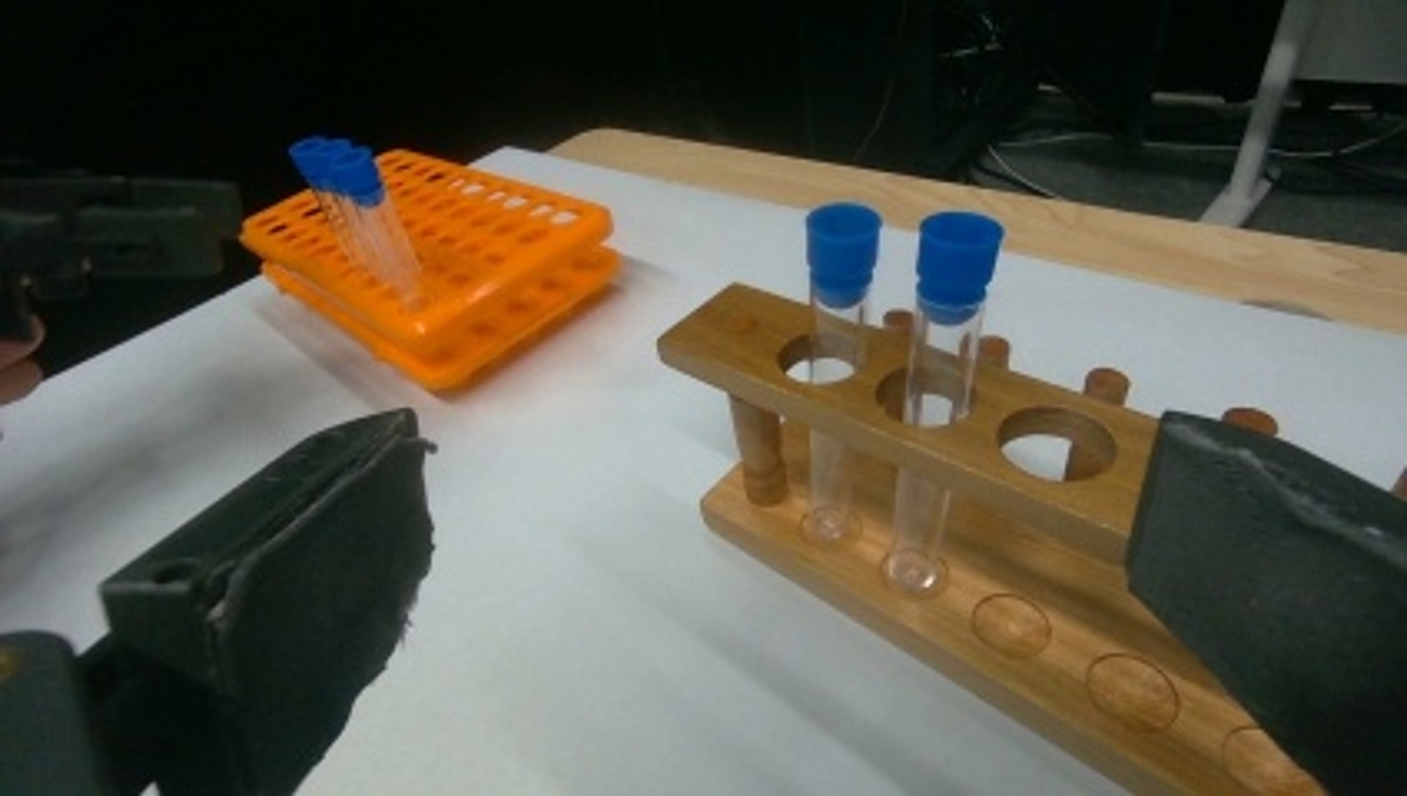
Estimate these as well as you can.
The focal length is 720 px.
- For someone facing the lens head-on, which arm, right or left, could reach the blue-capped tube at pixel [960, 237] without crossing their body? Format: JSON
- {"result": "left"}
- If I add a logo on one half, which half keeps it off the blue-capped tube, right or left? Format: JSON
- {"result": "left"}
